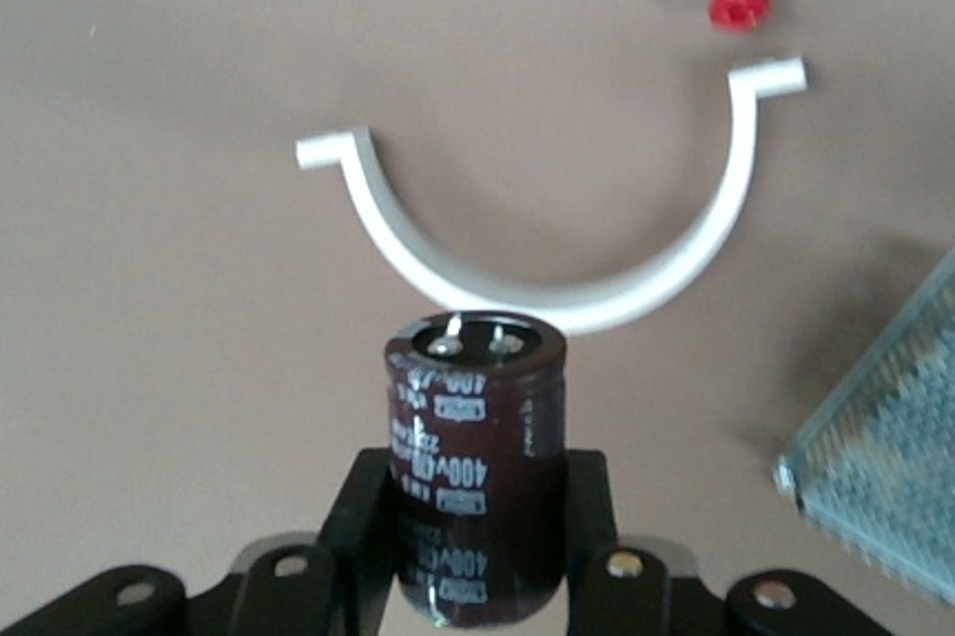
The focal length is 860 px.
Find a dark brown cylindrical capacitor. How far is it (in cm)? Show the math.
Pixel: (477, 459)
Endpoints: (475, 313), (475, 628)
Span in the image = 628 - 313 = 315 px
Actual span ≈ 5.2 cm
Distance from the camera = focal length · actual span / span in the image = 860 · 5.2 / 315 = 14.2 cm
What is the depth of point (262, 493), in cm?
42.9
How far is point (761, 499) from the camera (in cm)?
37.3
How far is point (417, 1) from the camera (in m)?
0.342
